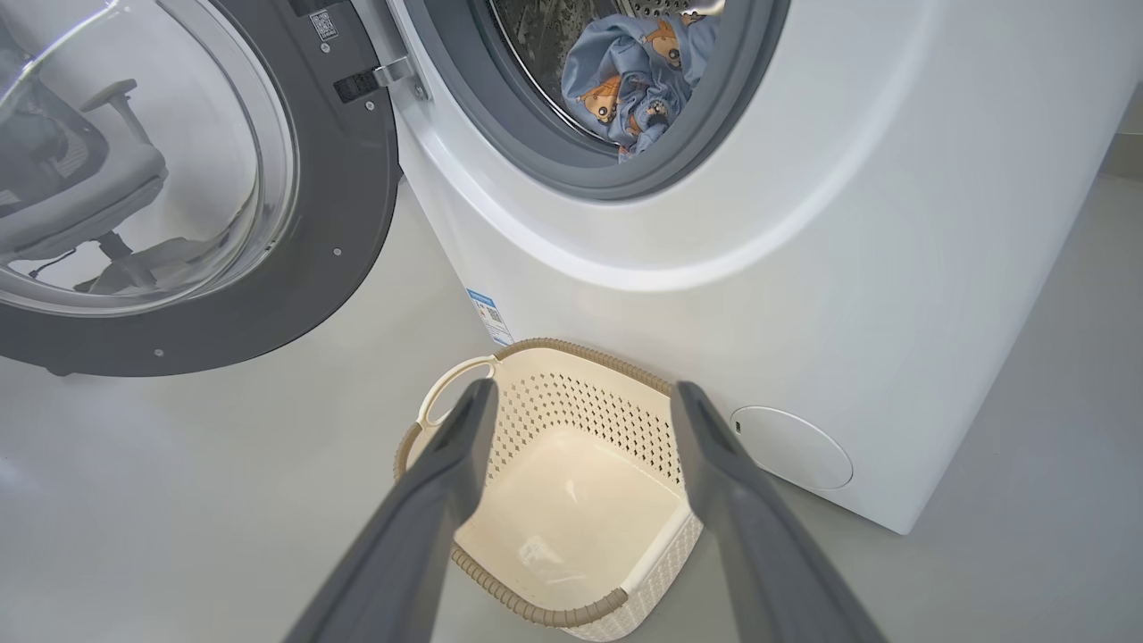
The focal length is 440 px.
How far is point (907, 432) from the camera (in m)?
0.277
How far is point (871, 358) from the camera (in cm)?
26.1
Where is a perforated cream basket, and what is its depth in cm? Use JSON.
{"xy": [573, 546], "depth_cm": 44.8}
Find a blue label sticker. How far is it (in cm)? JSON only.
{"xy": [486, 306], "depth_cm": 63.3}
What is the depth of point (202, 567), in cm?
53.4
